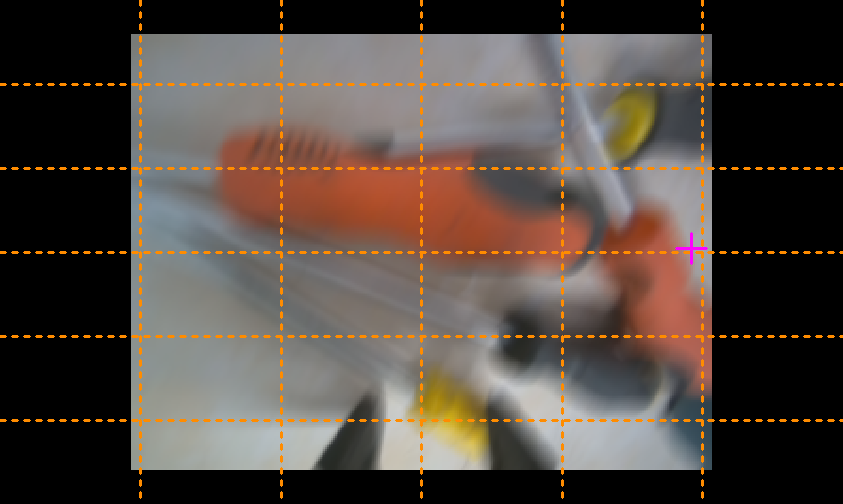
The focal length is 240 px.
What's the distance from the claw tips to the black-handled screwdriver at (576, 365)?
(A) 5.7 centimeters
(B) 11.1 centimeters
A
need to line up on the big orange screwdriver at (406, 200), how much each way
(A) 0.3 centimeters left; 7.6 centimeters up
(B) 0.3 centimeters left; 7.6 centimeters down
A
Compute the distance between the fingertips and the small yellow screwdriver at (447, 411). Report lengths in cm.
1.0 centimeters
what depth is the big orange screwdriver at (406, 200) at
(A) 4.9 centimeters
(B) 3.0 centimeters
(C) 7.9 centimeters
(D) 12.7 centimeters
A
